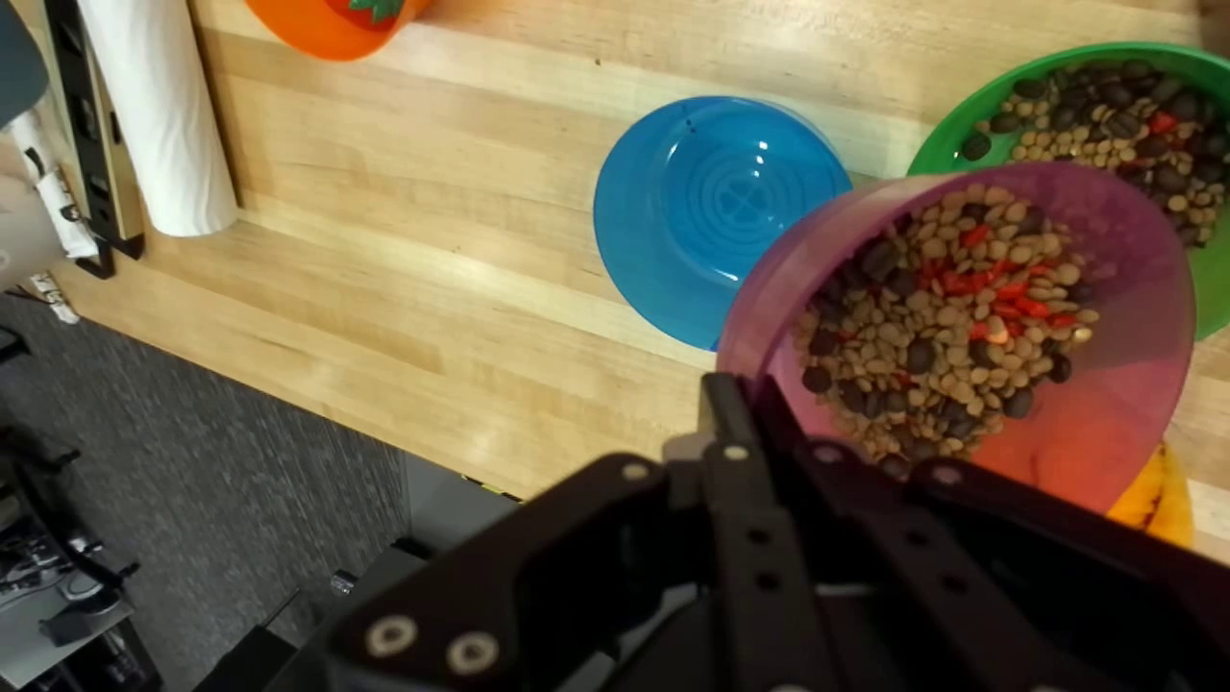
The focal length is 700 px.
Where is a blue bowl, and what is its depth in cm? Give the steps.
Pixel: (719, 169)
Opposite edges: (623, 296), (781, 109)
Size in the image = √((781 - 623)² + (296 - 109)²) = 245 px
True size ≈ 11.2 cm
Distance = focal length · true size / size in the image = 700 · 11.2 / 245 = 32.0 cm
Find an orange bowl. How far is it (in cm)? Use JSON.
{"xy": [331, 30], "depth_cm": 34.2}
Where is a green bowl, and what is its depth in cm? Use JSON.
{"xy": [1189, 63], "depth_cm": 22.6}
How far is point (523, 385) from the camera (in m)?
0.475
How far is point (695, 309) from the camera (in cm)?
36.6
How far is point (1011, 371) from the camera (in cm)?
19.7
